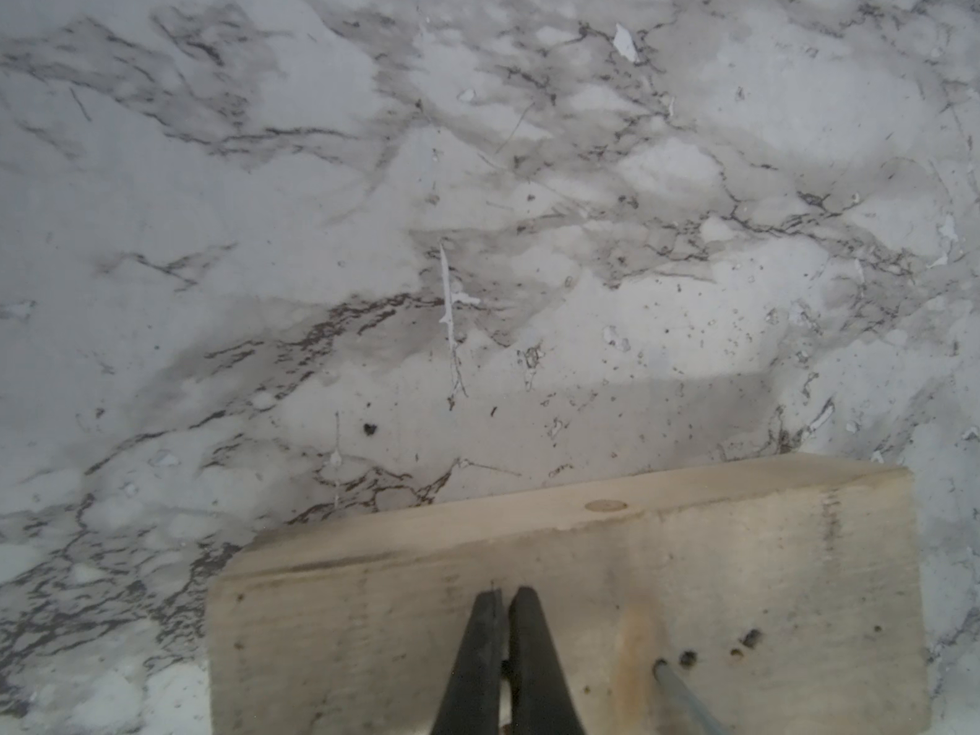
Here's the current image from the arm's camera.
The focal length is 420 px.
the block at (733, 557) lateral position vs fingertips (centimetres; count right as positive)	5
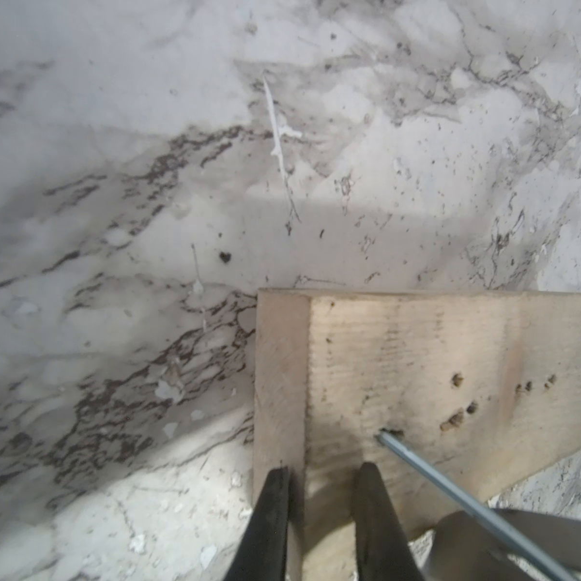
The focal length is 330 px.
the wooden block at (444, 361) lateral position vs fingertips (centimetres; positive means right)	4
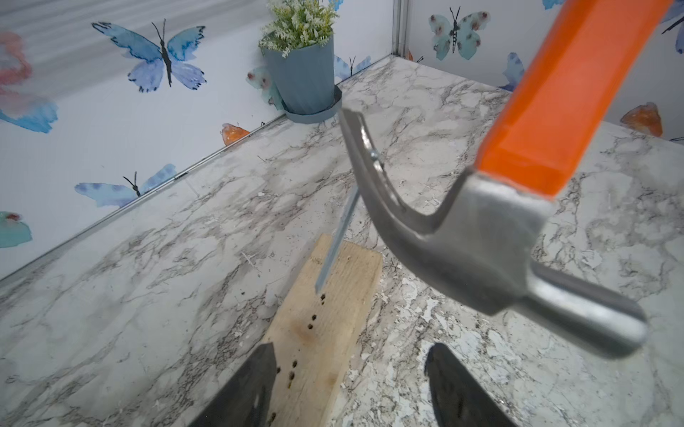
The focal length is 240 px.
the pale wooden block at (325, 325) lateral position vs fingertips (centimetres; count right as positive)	-2
